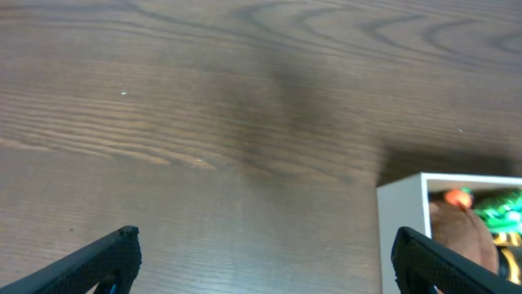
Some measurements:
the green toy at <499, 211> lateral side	right
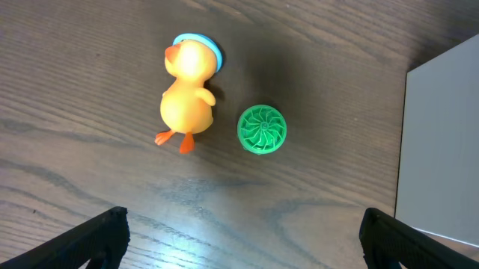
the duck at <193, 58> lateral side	left
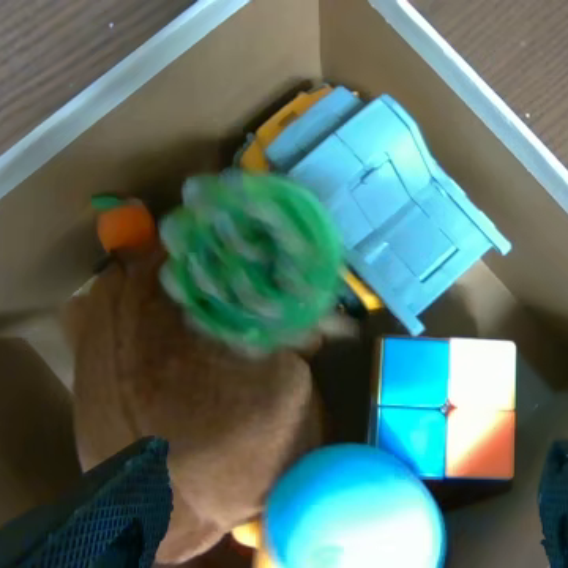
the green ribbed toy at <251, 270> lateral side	left
